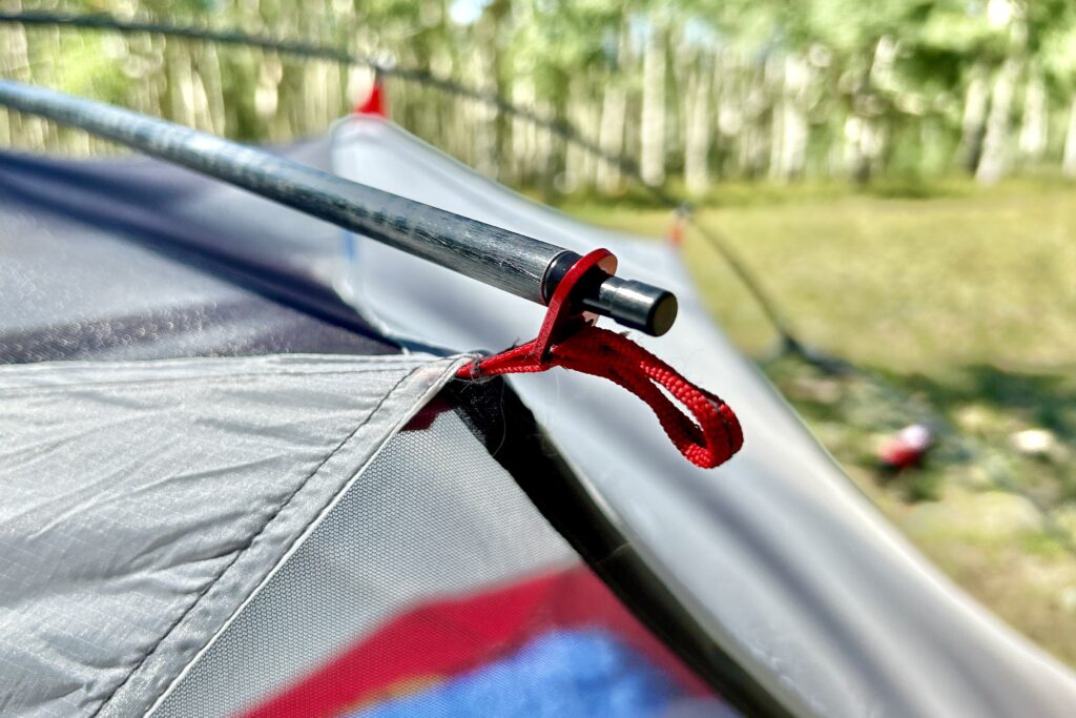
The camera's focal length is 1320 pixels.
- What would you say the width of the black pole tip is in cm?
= 0.7
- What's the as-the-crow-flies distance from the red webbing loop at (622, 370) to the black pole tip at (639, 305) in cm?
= 2.2
